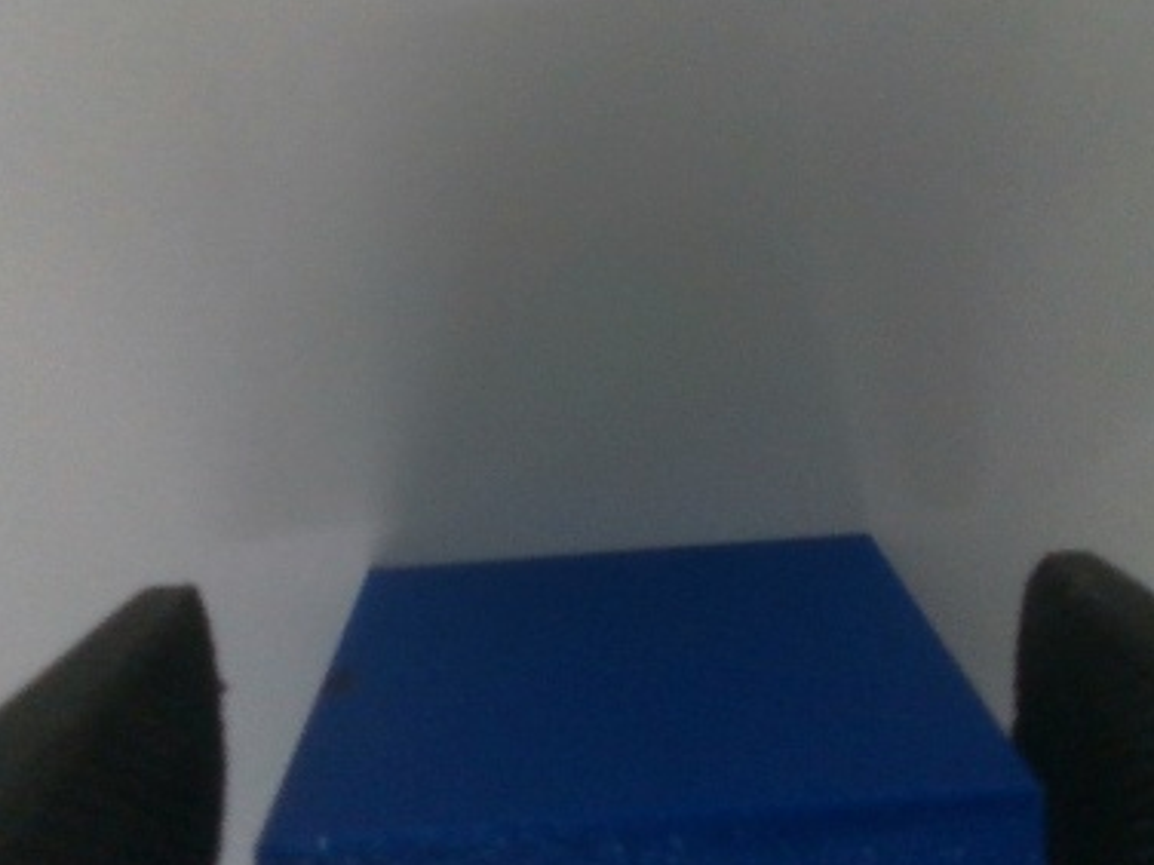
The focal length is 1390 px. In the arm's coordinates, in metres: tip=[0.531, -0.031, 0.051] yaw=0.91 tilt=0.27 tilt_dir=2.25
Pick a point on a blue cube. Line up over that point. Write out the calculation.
Blue cube: pixel (646, 710)
Going straight down, the gripper lands at: (622, 667)
Gap right in the picture ≈ 0.002 m
Gap up in the picture ≈ -0.003 m
Picture right, in the arm's axes = (cos(yaw), sin(yaw)) = (cos(0.91), sin(0.91)) = (0.614, 0.790)
Picture up, in the arm's axes = (-sin(yaw), cos(yaw)) = (-0.790, 0.614)
Move = gap right · picture right + gap up · picture up = 0.002 · (0.614, 0.790) + (-0.003) · (-0.790, 0.614) = (0.004, 0.000) m
Target = tip + move = (0.531, -0.031) + (0.004, 0.000) = (0.535, -0.031) m
Distance to move = √(0.004² + 0.000²) = 0.004 m
Lined up before moving (within 0.02 m)? 0.004 < 0.02, so yes
